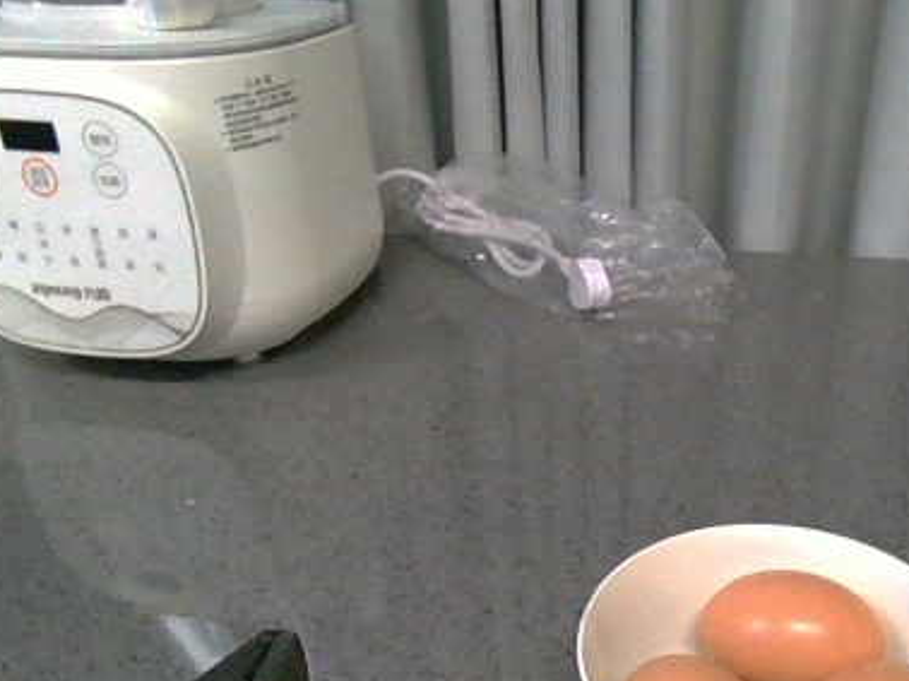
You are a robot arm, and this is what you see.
**Question:** how far forward must the claw go to be level with the white bowl @ x=638, y=619
**Answer:** 159 millimeters.

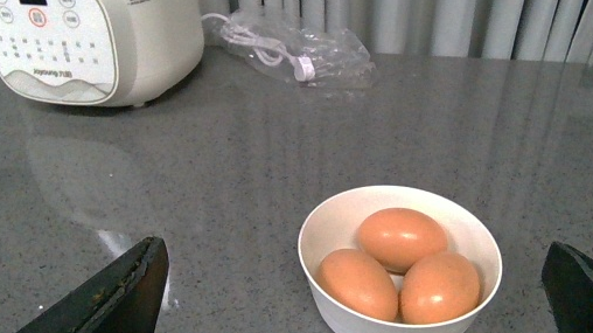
**Question:** how far forward must the claw go to be level with the white bowl @ x=328, y=229
**Answer:** 159 millimeters.

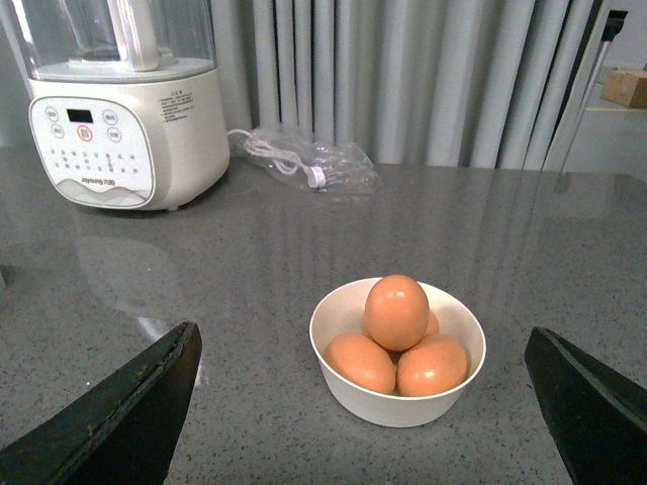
**Question:** how far forward must the claw go to be level with the egg @ x=354, y=356
**Answer:** 113 millimeters.

